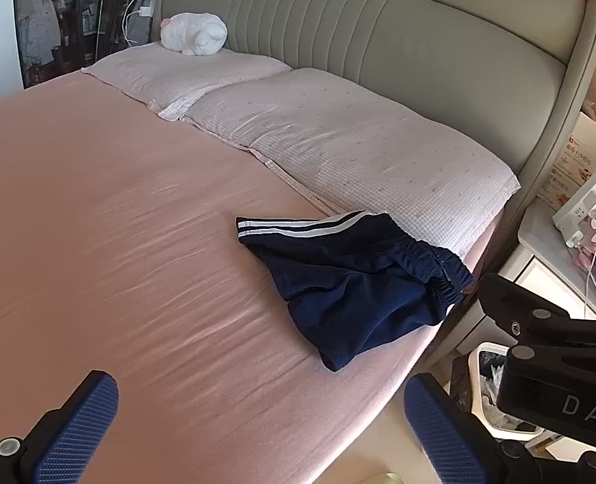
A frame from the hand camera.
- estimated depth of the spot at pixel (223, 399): 11.6 in
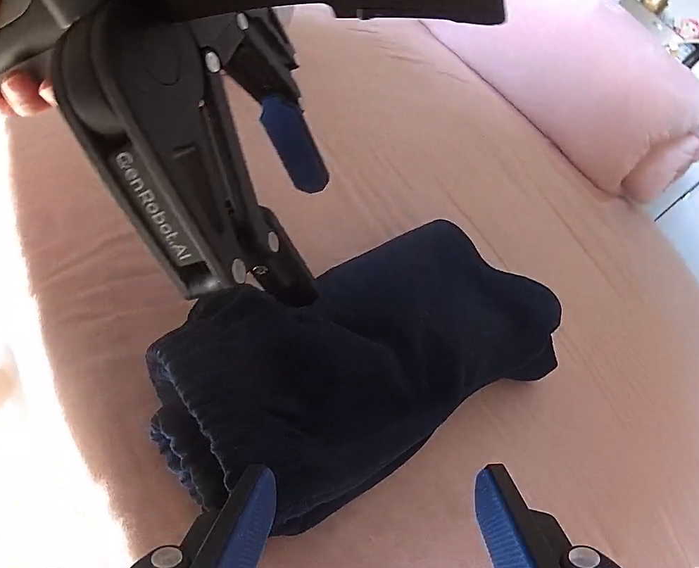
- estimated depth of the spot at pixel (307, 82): 18.1 in
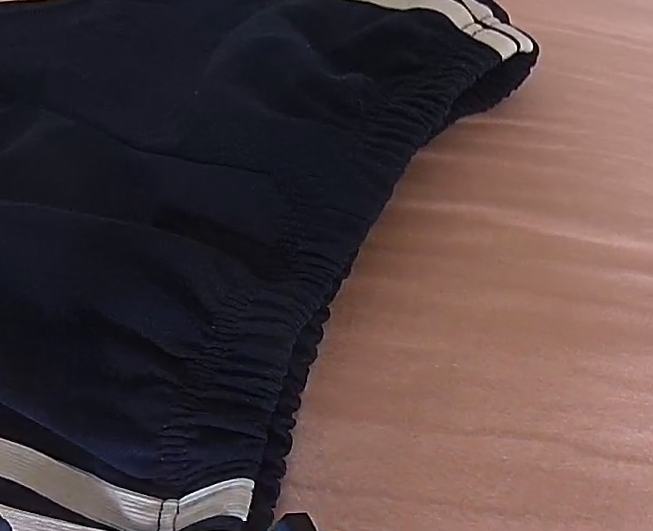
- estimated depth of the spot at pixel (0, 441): 5.5 in
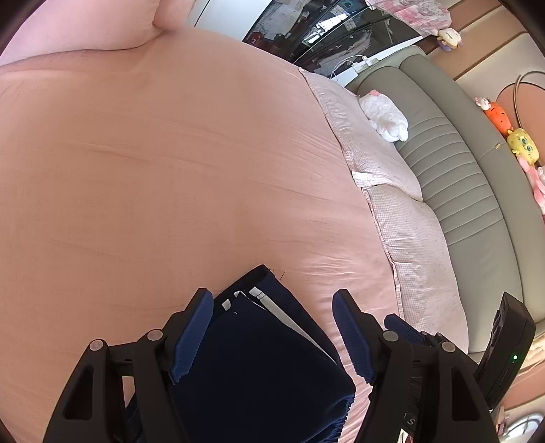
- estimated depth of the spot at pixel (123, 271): 7.3 in
